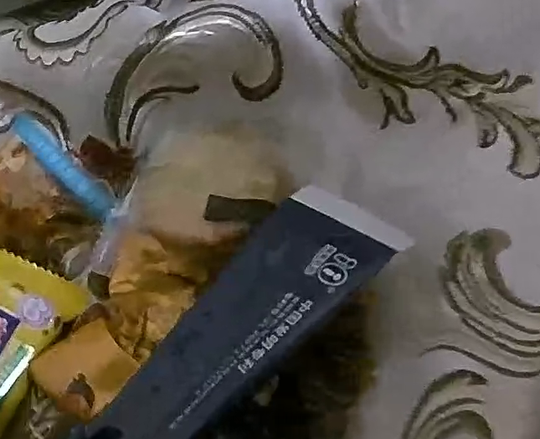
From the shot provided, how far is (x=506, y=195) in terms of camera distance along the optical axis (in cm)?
18.3

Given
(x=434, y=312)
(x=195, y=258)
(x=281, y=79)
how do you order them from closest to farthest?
1. (x=434, y=312)
2. (x=195, y=258)
3. (x=281, y=79)

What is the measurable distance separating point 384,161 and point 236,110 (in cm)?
5.4

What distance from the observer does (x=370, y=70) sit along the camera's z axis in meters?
0.21

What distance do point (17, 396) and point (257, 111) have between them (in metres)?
0.13

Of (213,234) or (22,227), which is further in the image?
(22,227)

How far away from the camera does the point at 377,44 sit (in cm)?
20.3

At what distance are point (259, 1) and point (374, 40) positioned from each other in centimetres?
4.0

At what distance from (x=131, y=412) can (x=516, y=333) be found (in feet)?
0.34

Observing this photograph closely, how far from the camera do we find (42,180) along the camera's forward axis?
0.23 m

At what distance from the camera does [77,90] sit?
0.22 m

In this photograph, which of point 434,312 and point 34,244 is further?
point 34,244

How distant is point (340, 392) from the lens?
0.16m

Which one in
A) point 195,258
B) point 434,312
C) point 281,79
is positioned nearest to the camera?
point 434,312

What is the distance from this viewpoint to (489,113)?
0.20 metres

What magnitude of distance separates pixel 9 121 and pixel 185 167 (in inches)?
3.81

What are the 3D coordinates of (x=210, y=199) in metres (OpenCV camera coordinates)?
(-0.018, -0.006, 0.188)

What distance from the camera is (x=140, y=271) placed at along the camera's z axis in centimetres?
19.8

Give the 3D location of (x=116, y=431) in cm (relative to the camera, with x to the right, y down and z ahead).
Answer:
(-3.3, 4.7, 13.1)

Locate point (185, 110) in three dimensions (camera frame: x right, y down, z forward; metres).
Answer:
(-0.029, -0.039, 0.219)

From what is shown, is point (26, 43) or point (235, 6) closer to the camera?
point (235, 6)

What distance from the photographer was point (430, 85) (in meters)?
0.21

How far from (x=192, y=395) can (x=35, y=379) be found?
0.281ft
